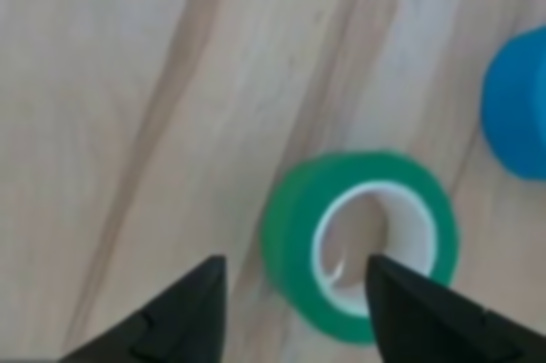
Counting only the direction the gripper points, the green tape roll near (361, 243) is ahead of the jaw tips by 4.8 cm.
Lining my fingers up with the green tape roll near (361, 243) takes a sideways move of 2.9 cm to the right.
